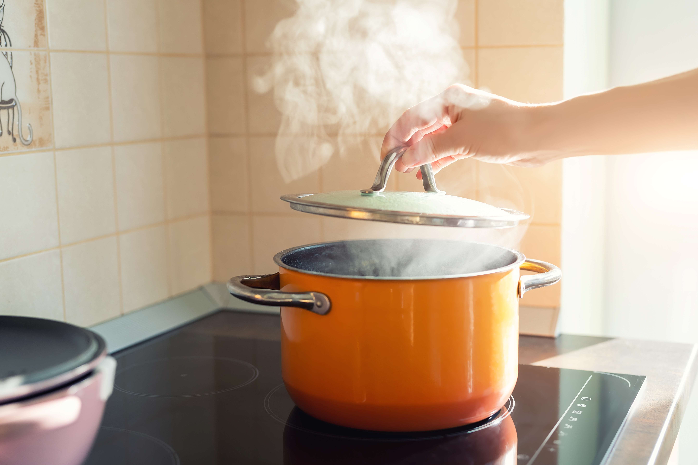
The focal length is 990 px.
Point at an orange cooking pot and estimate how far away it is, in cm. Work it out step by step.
Position in the image: (398, 328)
Opposite edges: (230, 292), (518, 331)
Apparent span = √((518 - 230)² + (331 - 292)²) = 291 px
Actual span ≈ 24.9 cm
Depth = focal length · actual span / apparent span = 990 · 24.9 / 291 = 84.7 cm
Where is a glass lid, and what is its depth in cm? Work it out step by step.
Position in the image: (406, 203)
Opposite edges: (283, 195), (528, 216)
Apparent span = √((528 - 283)² + (216 - 195)²) = 246 px
Actual span ≈ 21.3 cm
Depth = focal length · actual span / apparent span = 990 · 21.3 / 246 = 85.7 cm
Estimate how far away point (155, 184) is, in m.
1.259
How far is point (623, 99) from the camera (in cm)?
87.1
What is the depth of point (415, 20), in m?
1.208
